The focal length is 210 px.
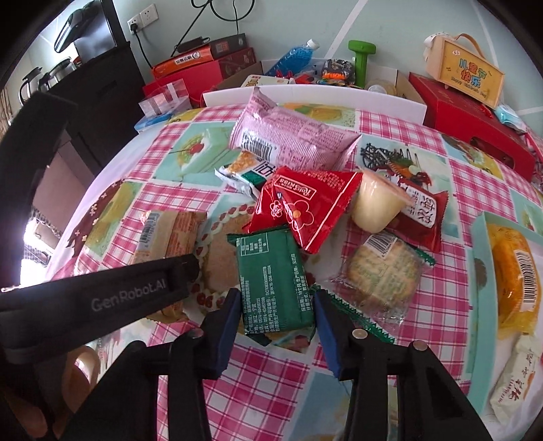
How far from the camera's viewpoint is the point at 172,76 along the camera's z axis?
15.43 inches

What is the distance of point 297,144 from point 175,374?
0.152m

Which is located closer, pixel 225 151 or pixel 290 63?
pixel 225 151

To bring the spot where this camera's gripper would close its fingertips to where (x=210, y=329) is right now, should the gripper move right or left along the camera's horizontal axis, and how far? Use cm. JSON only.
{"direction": "left", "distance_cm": 3.0}

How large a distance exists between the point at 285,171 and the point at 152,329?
0.163m

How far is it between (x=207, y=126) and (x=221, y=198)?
0.149 meters

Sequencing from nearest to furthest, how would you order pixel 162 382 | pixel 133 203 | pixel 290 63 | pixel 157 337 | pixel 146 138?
pixel 162 382 → pixel 157 337 → pixel 133 203 → pixel 146 138 → pixel 290 63

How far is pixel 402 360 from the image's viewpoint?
62mm

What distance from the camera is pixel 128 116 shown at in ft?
1.416

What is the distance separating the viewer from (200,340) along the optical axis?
0.073 m

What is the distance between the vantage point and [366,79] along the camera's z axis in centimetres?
40.5

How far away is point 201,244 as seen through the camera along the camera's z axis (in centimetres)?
17.5

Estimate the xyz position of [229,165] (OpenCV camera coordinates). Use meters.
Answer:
(-0.043, -0.070, 0.187)

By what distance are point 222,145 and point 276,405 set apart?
0.273 meters

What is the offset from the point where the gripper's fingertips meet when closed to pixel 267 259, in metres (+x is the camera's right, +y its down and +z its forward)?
(-0.006, -0.024, 0.002)

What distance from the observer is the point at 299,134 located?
0.452 ft

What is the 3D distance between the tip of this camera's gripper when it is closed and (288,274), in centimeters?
1.8

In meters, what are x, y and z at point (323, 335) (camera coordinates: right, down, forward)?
(0.023, 0.046, 0.091)

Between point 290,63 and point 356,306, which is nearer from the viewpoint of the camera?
point 356,306

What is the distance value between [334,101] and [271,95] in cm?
10.8

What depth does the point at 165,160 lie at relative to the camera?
0.249 meters

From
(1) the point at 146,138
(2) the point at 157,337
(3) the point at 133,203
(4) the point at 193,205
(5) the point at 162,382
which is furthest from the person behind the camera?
(1) the point at 146,138

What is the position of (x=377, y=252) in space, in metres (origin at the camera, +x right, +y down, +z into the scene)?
(0.069, 0.009, 0.130)

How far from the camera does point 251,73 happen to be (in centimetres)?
45.2

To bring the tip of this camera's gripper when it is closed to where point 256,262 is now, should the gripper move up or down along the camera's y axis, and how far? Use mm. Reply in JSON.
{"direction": "up", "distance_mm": 22}

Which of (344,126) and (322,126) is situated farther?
(344,126)

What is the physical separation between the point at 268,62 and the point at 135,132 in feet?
1.478
